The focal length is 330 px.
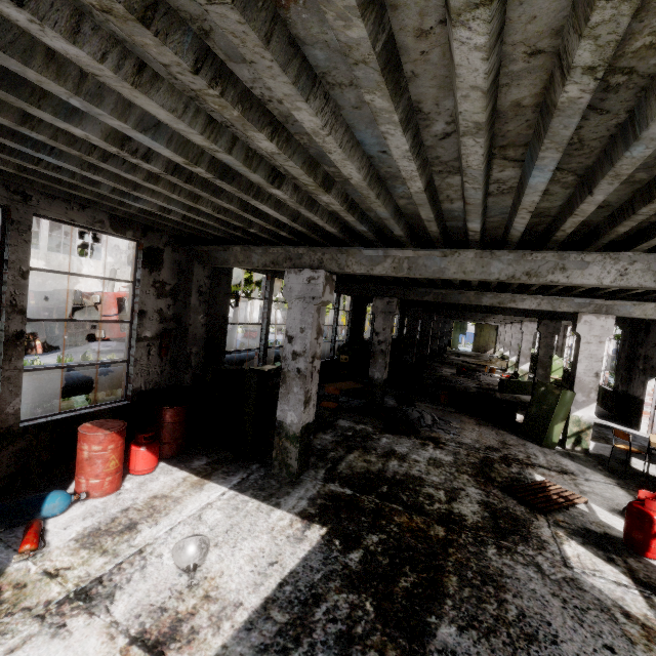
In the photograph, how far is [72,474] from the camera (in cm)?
557

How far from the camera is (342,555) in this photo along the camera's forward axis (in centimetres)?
437

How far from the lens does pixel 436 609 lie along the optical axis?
12.1 ft

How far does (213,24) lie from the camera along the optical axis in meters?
1.77

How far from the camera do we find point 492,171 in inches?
122

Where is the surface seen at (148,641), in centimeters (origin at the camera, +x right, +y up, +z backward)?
(-166, -289, -303)

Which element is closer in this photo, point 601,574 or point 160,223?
point 601,574

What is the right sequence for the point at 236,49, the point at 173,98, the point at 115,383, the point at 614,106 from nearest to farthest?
the point at 236,49
the point at 614,106
the point at 173,98
the point at 115,383

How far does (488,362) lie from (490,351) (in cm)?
1449

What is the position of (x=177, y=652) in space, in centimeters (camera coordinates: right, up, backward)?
(-135, -293, -296)

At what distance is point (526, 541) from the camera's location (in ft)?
16.6

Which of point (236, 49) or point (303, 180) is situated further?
point (303, 180)

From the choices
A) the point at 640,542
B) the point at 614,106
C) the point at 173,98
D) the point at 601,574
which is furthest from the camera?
the point at 640,542

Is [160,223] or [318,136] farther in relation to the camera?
[160,223]

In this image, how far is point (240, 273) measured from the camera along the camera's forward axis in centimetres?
1532

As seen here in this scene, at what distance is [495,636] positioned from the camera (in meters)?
3.45

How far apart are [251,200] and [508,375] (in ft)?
77.2

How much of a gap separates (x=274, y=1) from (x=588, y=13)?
139 centimetres

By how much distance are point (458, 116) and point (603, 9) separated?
821mm

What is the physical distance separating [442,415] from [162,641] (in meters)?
10.2

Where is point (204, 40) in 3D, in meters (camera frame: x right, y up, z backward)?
(-0.71, 1.66, -1.89)

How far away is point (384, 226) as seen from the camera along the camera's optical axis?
5293 millimetres

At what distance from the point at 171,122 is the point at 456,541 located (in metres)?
6.16
